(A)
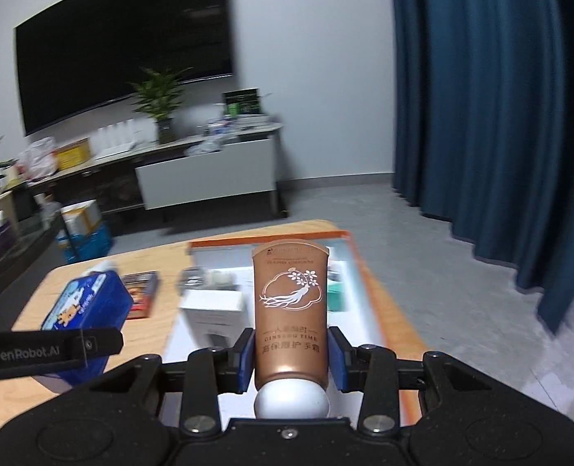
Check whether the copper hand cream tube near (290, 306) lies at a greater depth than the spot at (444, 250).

nope

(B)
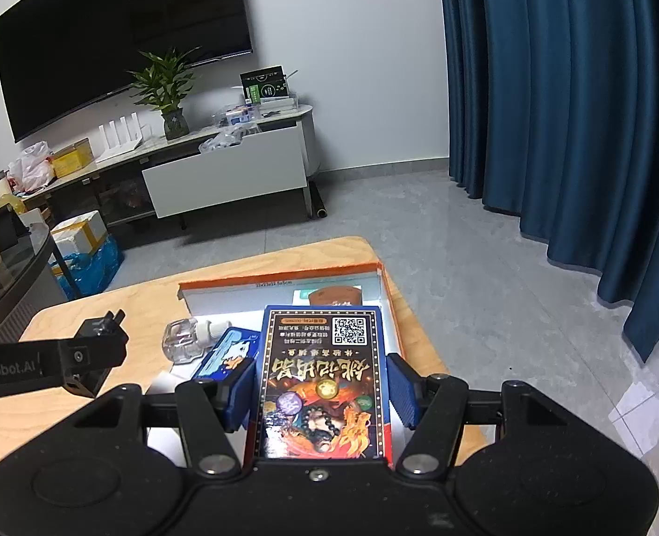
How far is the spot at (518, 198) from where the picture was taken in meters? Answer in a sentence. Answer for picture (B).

The spot at (518, 198) has a depth from the camera of 1.249 metres.

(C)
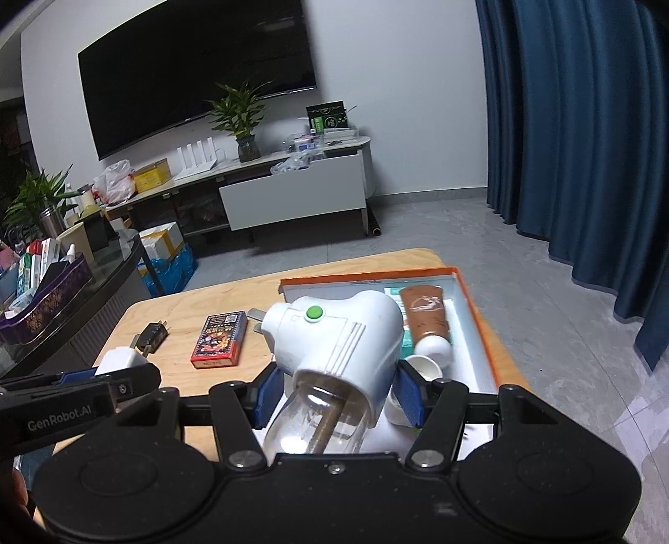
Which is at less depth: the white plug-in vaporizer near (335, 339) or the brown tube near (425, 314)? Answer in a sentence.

The white plug-in vaporizer near (335, 339) and the brown tube near (425, 314) differ in depth, and the closer of them is the white plug-in vaporizer.

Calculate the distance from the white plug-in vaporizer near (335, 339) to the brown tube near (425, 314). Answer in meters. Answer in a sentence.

A straight line from the white plug-in vaporizer near (335, 339) to the brown tube near (425, 314) would be 0.201 metres long.

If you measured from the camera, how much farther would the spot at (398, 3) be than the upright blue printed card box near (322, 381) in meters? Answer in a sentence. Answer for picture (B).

Depth-wise, the spot at (398, 3) exceeds the upright blue printed card box near (322, 381) by 1.135 metres.

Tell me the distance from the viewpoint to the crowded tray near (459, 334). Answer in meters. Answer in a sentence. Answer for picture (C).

Looking through the camera, the crowded tray near (459, 334) is about 0.331 metres away.

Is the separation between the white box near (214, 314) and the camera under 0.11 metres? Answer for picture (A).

nope

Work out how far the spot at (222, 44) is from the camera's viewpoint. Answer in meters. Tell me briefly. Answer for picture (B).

The spot at (222, 44) is at a depth of 1.243 metres.

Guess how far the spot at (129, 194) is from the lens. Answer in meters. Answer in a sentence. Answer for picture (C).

Relative to the camera, the spot at (129, 194) sits at a depth of 1.337 metres.

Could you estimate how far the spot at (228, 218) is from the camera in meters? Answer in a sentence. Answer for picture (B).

The spot at (228, 218) appears at a camera distance of 1.547 metres.

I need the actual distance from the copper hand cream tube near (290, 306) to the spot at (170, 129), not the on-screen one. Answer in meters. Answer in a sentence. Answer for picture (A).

The distance from the copper hand cream tube near (290, 306) to the spot at (170, 129) is 1.497 metres.

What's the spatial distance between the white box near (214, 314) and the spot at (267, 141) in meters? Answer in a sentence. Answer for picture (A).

As the crow flies, the white box near (214, 314) to the spot at (267, 141) is 1.122 metres.

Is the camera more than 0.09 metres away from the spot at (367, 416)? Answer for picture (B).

yep

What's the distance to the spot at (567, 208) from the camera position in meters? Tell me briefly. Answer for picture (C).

The depth of the spot at (567, 208) is 0.940 metres.

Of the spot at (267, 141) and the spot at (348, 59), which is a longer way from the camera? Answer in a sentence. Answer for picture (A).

Given the spot at (267, 141) and the spot at (348, 59), the farther one from the lens is the spot at (348, 59).

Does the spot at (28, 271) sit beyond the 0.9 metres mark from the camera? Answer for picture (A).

nope

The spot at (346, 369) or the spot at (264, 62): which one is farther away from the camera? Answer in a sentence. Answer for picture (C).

Given the spot at (346, 369) and the spot at (264, 62), the farther one from the lens is the spot at (264, 62).

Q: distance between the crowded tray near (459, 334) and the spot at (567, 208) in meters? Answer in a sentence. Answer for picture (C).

The real-world distance between the crowded tray near (459, 334) and the spot at (567, 208) is approximately 1.048 metres.

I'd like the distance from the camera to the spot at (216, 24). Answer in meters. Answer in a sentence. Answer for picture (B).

Looking through the camera, the spot at (216, 24) is about 1.184 metres away.

